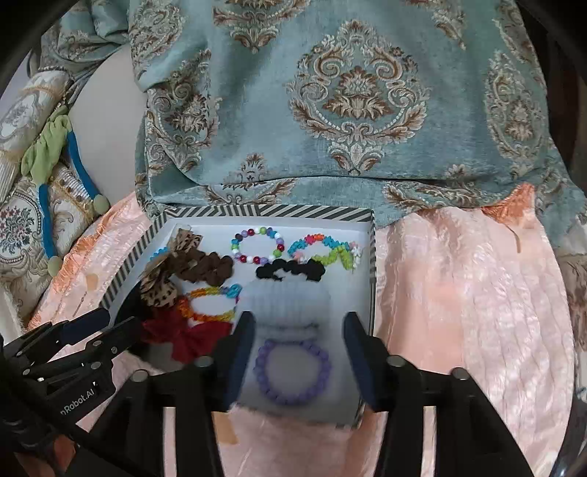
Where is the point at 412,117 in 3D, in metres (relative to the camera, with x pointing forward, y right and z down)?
(0.247, 0.169, -0.206)

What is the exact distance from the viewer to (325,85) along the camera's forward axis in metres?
0.260

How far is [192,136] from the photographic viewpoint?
1.169 feet

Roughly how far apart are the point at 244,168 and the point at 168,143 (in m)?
0.165

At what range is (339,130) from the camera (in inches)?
11.43

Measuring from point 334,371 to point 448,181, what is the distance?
0.313 meters

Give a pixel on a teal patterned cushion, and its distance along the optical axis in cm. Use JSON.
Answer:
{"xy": [349, 95], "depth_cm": 26.1}

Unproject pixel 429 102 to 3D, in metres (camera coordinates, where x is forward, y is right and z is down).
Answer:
(0.221, 0.191, -0.225)

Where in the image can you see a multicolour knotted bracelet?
(327, 250)

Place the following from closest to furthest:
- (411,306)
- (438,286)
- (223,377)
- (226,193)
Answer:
(223,377) < (411,306) < (438,286) < (226,193)

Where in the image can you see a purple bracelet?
(294,372)

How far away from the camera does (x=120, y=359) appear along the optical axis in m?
0.200

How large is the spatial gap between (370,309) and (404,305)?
0.107 feet

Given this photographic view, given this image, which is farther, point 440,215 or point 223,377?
point 440,215

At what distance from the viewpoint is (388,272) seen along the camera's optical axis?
22.9 centimetres

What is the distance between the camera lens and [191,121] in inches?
13.45

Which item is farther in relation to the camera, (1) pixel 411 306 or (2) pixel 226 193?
(2) pixel 226 193

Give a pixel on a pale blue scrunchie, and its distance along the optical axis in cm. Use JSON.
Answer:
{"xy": [286, 305], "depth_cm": 18.6}

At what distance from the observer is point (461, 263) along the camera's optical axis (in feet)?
0.685

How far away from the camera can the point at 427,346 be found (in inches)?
6.62

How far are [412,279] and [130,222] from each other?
1.783 feet
